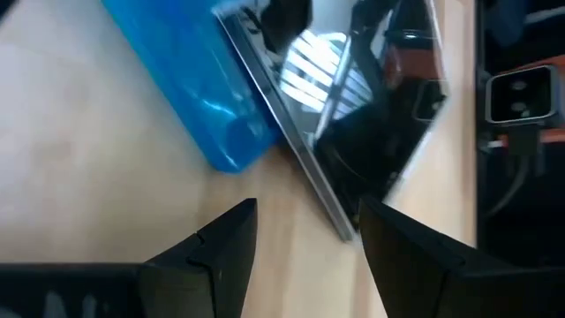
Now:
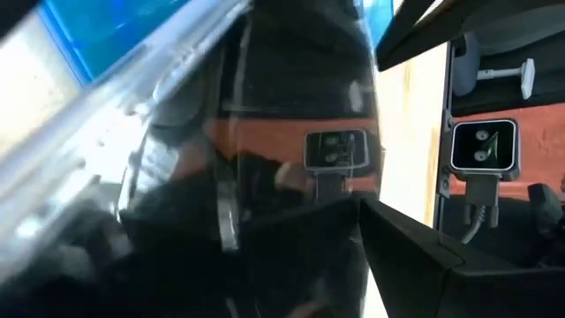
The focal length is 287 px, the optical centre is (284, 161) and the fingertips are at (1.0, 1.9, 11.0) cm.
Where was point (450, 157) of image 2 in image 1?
[487, 113]
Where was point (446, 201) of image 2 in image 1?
[488, 158]
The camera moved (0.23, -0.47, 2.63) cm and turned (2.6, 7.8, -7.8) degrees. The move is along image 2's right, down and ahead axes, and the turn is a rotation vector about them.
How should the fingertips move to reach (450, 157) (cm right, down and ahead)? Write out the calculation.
Same point in image 1: (487, 113)
Lens distortion: small
With the camera's turn undone = (487, 113) rotated by (-2.6, -7.8, 7.8) degrees = (436, 153)
Disparity in x = 436 − 450 = -14 px
Pixels from centre = 436 − 284 = 152 px
Depth = (focal length × move right − pixels from centre × move ahead) / disparity = (287 × 0.23 − 152 × 2.63) / (-14) = (66.01 − 399.76) / (-14) = -333.75 / (-14) = 23.8 cm
Right of the camera ≈ 13.9 cm
Down from the camera ≈ -0.4 cm
Offset = (right, down, depth) − fingertips = (13.9, -0.4, 23.8) − (1.0, 1.9, 11.0) = (12.9, -2.3, 12.8) cm
Between the fingers? no
